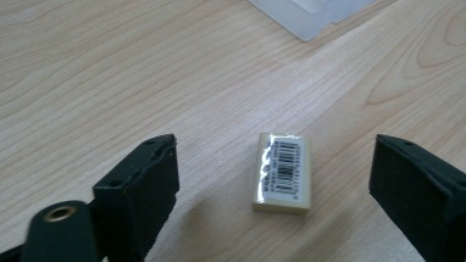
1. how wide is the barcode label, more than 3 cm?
No.
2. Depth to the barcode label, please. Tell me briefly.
The z-distance from the camera to the barcode label is 11.1 cm.
